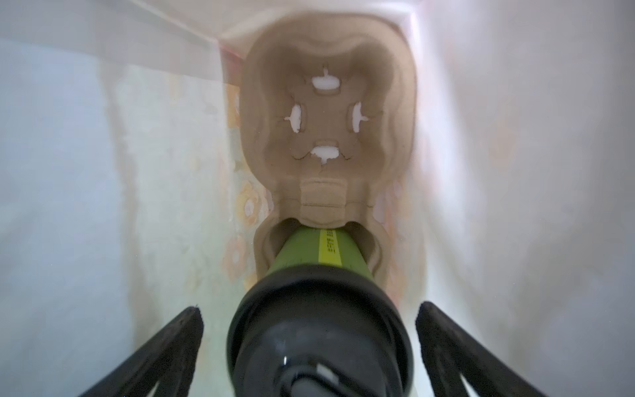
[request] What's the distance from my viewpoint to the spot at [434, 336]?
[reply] It's about 8.3 centimetres away.
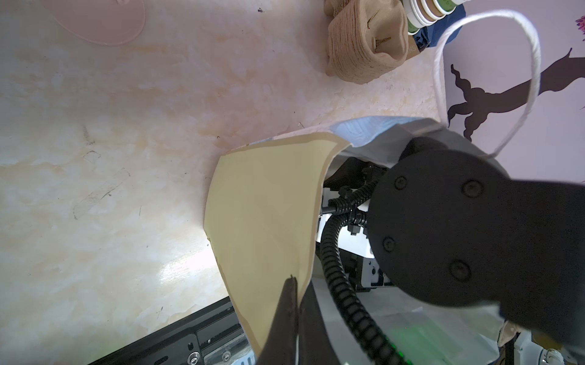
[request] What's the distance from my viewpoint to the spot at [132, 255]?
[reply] It's about 26.1 centimetres away.
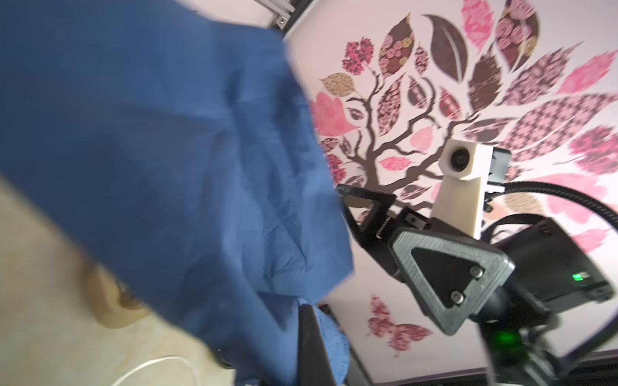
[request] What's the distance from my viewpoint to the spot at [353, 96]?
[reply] It's about 66.3 centimetres away.
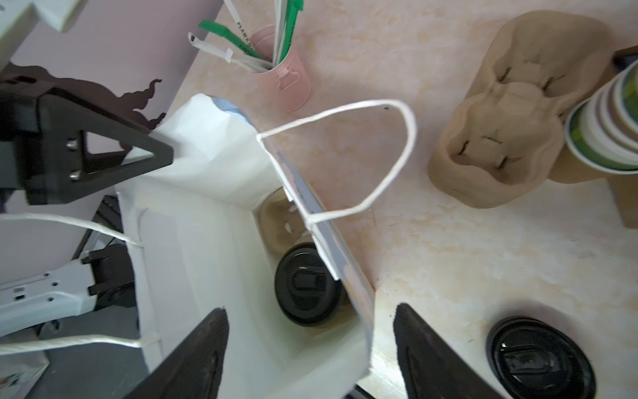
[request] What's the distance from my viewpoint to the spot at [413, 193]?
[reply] It's about 36.9 centimetres away.
